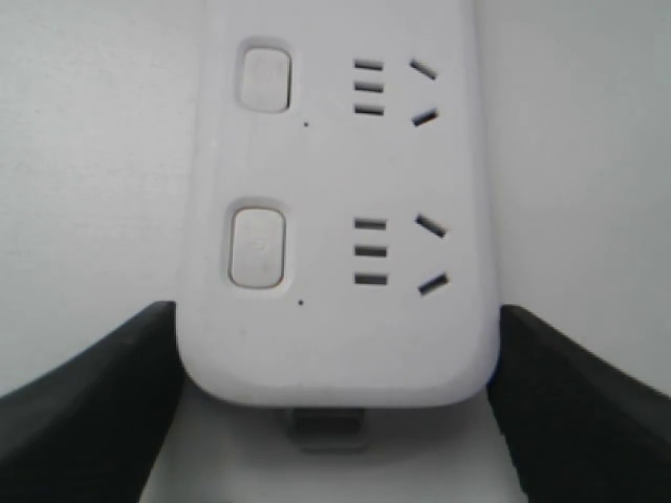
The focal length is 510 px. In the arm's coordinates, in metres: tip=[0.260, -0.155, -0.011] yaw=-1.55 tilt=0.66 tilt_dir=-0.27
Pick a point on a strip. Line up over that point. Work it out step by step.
Strip: pixel (336, 347)
Where the gripper would land: (340, 365)
Offset right in the picture ≈ -0.007 m
Offset up in the picture ≈ 0.003 m
Picture right, in the arm's axes = (cos(yaw), sin(yaw)) = (cos(-1.55), sin(-1.55)) = (0.021, -1.000)
Picture up, in the arm's axes = (-sin(yaw), cos(yaw)) = (1.000, 0.021)
Move = offset right × picture right + offset up × picture up = -0.007 × (0.021, -1.000) + 0.003 × (1.000, 0.021) = (0.003, 0.007) m
Target = tip + move = (0.260, -0.155) + (0.003, 0.007) = (0.263, -0.148) m
Distance to move = √(0.003² + 0.007²) = 0.008 m
Lined up before the move (within 0.02 m)? 0.008 < 0.02, so yes
